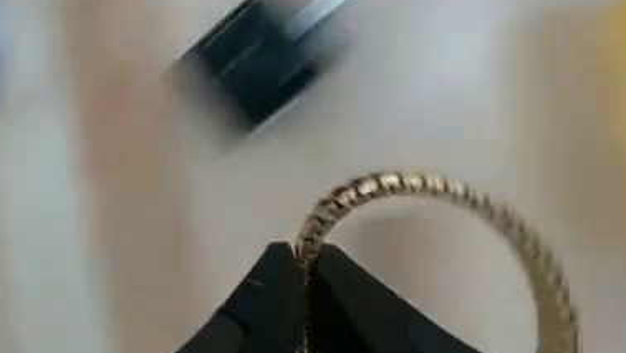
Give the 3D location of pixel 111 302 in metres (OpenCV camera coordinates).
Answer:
(-0.073, 0.046, 0.189)

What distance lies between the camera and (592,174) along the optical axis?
0.644 feet

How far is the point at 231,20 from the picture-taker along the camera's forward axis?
6.30 inches

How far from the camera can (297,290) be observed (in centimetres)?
8.5

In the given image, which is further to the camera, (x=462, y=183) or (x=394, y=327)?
(x=462, y=183)

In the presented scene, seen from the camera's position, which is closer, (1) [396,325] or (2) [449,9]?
(1) [396,325]

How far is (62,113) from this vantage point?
18.7cm

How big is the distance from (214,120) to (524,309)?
0.127 m

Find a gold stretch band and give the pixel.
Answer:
[505, 227]

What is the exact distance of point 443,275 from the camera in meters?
0.195

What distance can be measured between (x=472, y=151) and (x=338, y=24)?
6.4 cm

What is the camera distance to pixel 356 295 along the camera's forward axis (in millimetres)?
82

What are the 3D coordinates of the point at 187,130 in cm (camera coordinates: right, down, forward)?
(-4.5, -1.7, 18.9)

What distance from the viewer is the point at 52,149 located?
7.38 inches

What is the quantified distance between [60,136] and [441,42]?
0.140 m

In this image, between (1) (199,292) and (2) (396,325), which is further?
(1) (199,292)

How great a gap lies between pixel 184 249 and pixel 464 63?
118 mm

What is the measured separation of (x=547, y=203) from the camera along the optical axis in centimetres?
19.6
